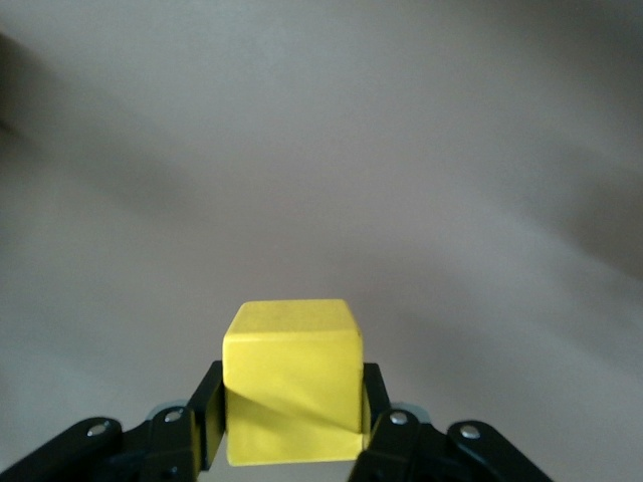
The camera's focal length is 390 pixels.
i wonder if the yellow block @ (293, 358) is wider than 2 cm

yes

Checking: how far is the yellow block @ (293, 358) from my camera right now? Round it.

~14 cm

